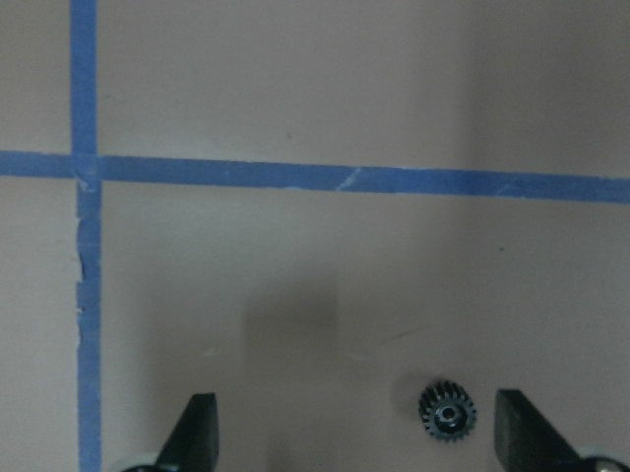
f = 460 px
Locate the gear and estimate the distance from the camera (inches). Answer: x=448, y=412, 7.4 inches
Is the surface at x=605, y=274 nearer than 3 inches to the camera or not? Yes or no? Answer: No.
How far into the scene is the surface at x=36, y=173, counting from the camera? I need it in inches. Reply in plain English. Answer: Along the camera's viewing axis, the surface at x=36, y=173 is 7.1 inches out.
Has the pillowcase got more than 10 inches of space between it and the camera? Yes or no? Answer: I can't see the pillowcase here.
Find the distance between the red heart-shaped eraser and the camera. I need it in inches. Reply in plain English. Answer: The camera can't see the red heart-shaped eraser from here.
